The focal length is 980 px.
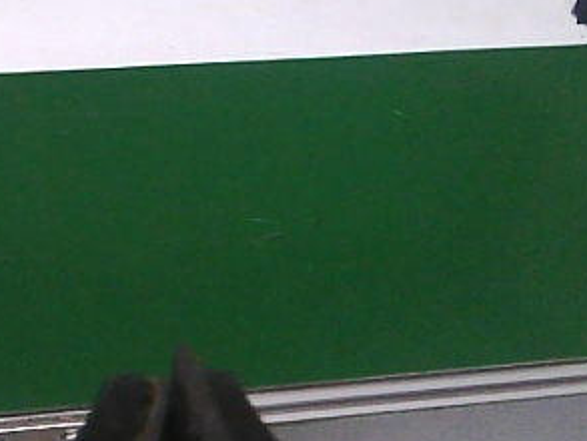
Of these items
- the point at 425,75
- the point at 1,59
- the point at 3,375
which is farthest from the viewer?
the point at 1,59

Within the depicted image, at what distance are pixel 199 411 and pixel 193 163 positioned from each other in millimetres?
268

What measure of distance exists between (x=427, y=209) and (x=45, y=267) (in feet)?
0.462

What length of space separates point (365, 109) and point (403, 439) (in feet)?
0.421

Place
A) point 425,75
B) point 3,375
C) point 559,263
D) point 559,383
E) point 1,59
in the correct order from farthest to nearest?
point 1,59, point 425,75, point 559,263, point 559,383, point 3,375

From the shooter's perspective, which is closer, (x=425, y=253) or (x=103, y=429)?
(x=103, y=429)

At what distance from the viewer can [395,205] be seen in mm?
367

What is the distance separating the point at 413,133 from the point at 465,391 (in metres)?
0.108

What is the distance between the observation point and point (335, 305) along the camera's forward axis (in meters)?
0.334

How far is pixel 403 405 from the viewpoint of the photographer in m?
0.329

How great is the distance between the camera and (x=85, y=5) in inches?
20.28

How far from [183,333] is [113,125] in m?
0.096

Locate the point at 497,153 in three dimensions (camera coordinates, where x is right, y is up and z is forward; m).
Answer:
(0.078, 0.026, 0.392)

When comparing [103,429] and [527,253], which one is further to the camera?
[527,253]

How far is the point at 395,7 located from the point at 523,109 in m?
0.164

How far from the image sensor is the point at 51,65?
1.582 ft

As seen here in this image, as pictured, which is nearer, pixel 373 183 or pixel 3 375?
pixel 3 375

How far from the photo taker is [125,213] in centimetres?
34.4

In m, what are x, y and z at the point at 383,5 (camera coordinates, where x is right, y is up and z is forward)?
(0.049, 0.119, 0.553)

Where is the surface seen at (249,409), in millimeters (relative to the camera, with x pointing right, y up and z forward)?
(-5, -20, 104)

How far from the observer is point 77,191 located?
347 millimetres

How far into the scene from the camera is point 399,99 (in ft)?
1.324

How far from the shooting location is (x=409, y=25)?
0.546 meters
